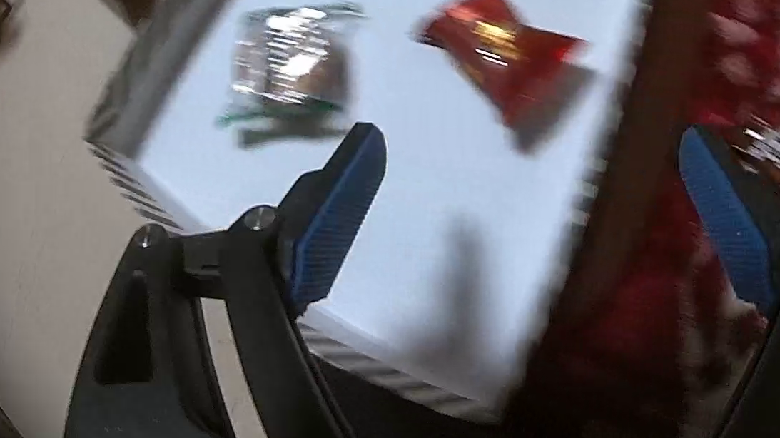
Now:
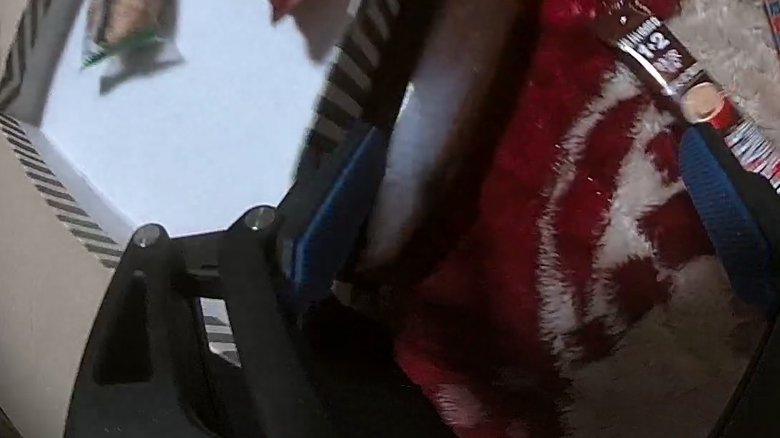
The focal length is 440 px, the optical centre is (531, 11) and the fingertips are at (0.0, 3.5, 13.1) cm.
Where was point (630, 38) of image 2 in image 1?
[757, 147]
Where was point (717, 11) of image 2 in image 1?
out of view
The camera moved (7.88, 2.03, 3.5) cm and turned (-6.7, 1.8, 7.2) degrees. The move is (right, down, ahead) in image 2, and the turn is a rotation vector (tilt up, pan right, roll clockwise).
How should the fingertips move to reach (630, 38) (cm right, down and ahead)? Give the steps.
Match in image 1: (757, 147)
Lens distortion: too large to triangulate
Estimated depth ≈ 18.0 cm
Right of the camera = (x - centre x) × depth / focal length = (630 - 531) × 18.0 / 440 = 4.0 cm
Down from the camera = (y - centre y) × depth / focal length = (38 - 11) × 18.0 / 440 = 1.1 cm
From the fingertips = (right, down, depth) - fingertips = (4.0, 1.1, 18.0) - (0.0, 3.5, 13.1) = (4.0, -2.4, 4.9) cm
If I closed now, would that point be between the fingertips? no
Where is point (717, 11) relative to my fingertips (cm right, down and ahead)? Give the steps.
Match in image 1: out of view, so can't triangulate
Estimated depth ≈ 18.8 cm
Right of the camera ≈ 8.5 cm
Down from the camera ≈ 0.0 cm
From the fingertips = (right, down, depth) - fingertips = (8.5, 0.0, 18.8) - (0.0, 3.5, 13.1) = (8.5, -3.5, 5.7) cm
If I closed now, would that point be between the fingertips? no
